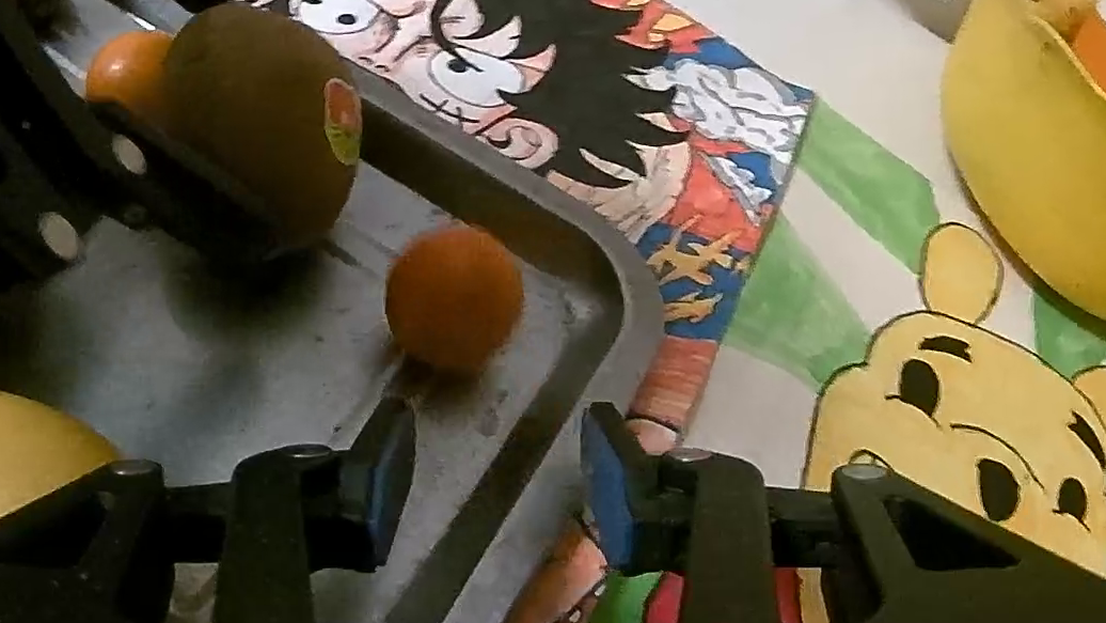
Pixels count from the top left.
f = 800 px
Q1. check: width of the small orange near (455, 286) < 0.053 m?
A1. yes

Q2. Now find how far the small orange near (455, 286) is from the yellow bowl near (1102, 209). Report lengths in meters. Number only.
A2. 0.242

Q3. Please tell me the depth of the small orange near (455, 286) as seen from the camera. Report lengths in meters. Number only.
A3. 0.180

Q4. Compute the depth of the metal tray in camera coordinates. Report lengths in meters. Number only.
A4. 0.183

